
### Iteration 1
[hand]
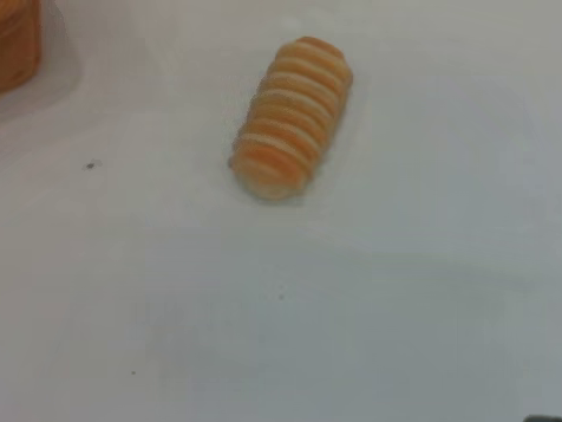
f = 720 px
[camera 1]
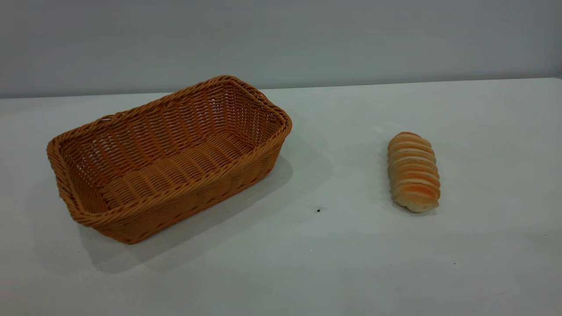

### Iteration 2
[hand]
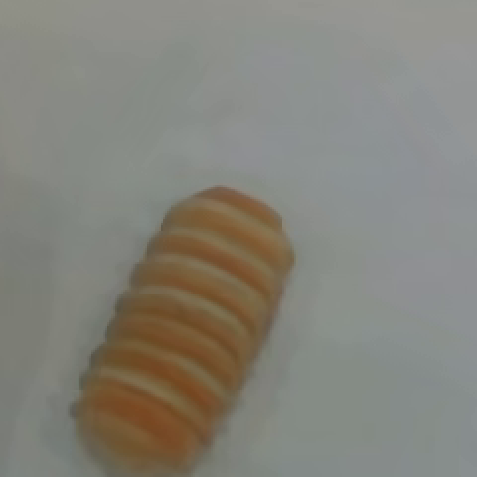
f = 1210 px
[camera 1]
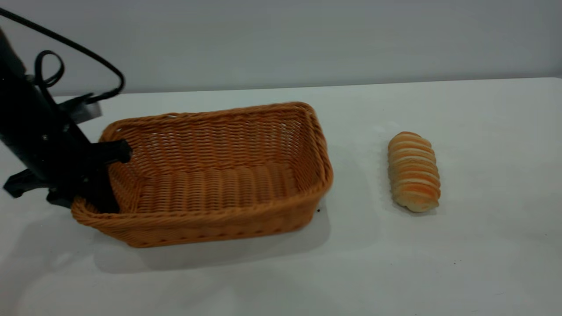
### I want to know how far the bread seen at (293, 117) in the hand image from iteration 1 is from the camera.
51.0 cm.

